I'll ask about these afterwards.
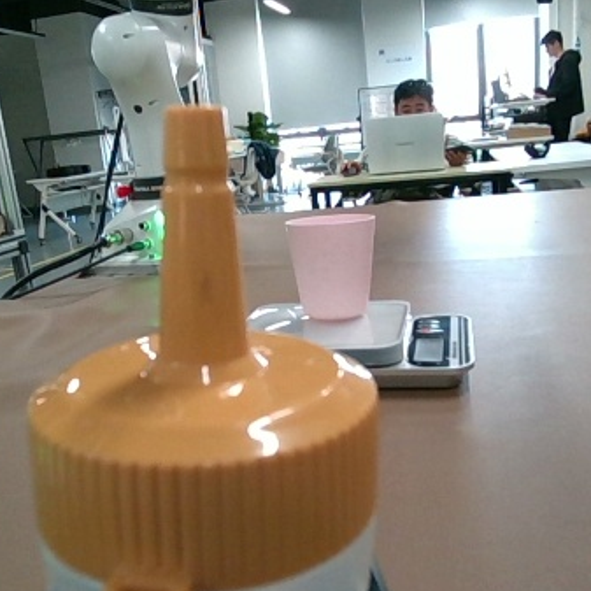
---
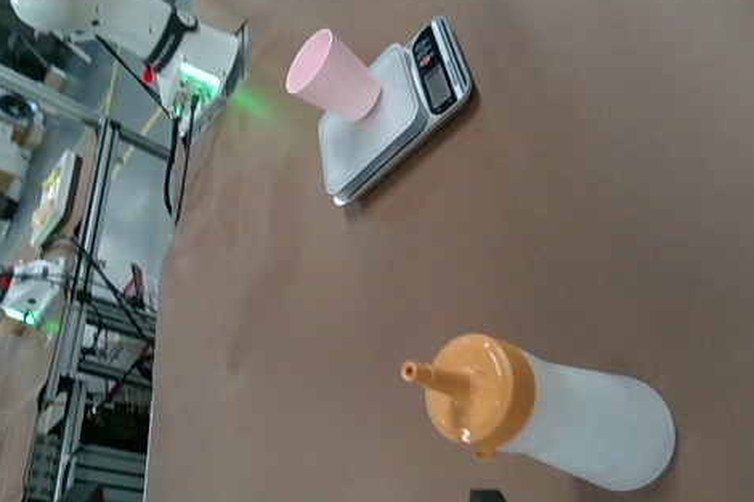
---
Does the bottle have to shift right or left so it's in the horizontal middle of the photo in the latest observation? left
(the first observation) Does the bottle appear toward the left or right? left
